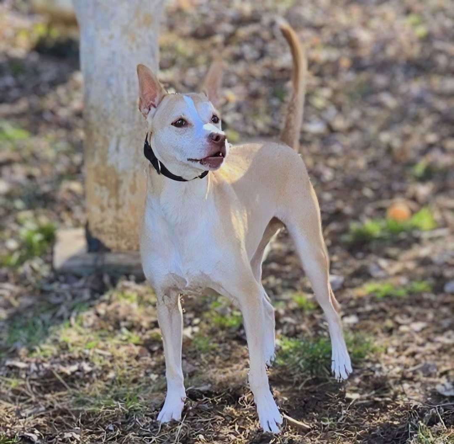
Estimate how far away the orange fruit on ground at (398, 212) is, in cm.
702.0
